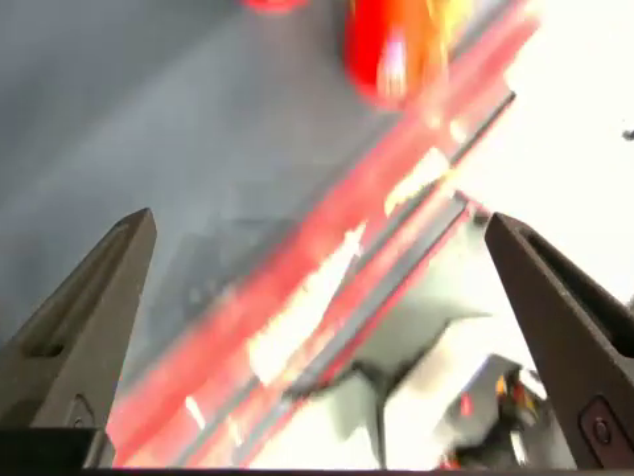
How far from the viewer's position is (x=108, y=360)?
9.3 cm

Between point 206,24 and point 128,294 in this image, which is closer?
point 128,294

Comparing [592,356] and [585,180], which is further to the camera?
[585,180]

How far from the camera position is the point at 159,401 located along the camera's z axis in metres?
0.217

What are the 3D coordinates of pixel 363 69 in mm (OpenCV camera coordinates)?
(27, -99, 259)

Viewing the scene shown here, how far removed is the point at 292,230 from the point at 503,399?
2.777 ft

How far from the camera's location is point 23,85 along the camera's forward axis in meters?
0.282

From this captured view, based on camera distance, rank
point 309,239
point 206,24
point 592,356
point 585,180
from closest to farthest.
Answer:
point 592,356, point 309,239, point 206,24, point 585,180

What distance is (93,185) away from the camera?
25.3cm

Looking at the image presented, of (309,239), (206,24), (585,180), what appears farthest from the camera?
(585,180)

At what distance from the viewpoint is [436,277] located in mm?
1194

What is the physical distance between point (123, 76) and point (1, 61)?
0.094 m

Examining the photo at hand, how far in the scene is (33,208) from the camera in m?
0.249

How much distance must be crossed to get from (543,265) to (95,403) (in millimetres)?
104

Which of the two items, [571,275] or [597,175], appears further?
[597,175]

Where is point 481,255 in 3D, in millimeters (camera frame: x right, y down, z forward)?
(453, 51, 1222)

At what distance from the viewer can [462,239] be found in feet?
4.025

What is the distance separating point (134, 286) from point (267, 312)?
0.140 m

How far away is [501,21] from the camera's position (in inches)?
11.14

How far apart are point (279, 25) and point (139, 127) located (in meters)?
0.116

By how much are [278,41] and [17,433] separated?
27.6 centimetres

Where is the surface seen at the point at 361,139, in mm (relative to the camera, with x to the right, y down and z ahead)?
(25, -57, 256)

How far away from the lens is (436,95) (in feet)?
0.876
